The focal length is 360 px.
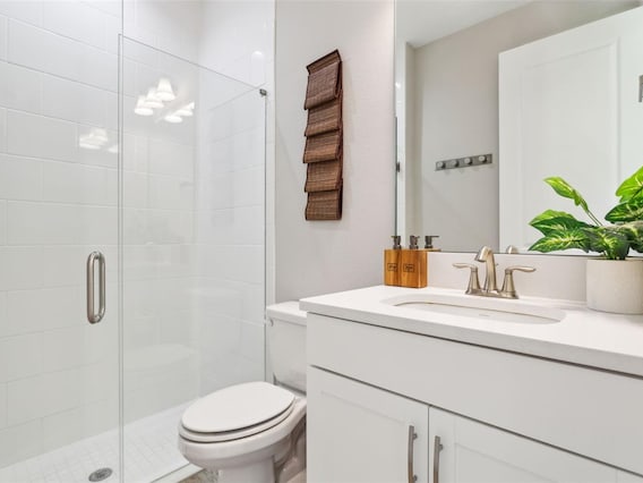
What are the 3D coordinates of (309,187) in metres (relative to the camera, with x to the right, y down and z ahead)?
(-0.05, -0.24, 1.60)

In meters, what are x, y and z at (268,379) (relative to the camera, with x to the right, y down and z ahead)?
(-0.27, 0.71, 1.83)

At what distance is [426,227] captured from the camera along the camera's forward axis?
1.27m

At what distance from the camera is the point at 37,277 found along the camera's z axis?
5.34 ft

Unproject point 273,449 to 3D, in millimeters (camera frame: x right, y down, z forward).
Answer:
(-158, 678, 1160)

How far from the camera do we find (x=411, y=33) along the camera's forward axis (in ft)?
4.25

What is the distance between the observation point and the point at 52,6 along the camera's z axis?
166 cm

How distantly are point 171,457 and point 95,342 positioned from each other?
679mm

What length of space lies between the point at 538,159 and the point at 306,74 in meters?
1.07

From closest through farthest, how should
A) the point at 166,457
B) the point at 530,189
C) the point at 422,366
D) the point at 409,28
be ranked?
the point at 422,366, the point at 530,189, the point at 409,28, the point at 166,457

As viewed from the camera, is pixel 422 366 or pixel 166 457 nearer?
pixel 422 366

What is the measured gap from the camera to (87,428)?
1733 mm

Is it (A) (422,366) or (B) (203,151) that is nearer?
(A) (422,366)

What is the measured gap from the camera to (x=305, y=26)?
1.63m

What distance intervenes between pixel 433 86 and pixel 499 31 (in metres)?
0.24

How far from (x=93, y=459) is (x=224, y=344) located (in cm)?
74

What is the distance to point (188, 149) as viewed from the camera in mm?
1840

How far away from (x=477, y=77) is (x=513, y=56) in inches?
4.4

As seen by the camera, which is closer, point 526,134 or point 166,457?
point 526,134

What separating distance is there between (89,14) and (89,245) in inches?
45.6

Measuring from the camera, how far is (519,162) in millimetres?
1077

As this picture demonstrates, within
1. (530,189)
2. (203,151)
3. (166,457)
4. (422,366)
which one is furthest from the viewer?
(203,151)

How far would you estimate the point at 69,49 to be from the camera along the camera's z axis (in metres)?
1.70
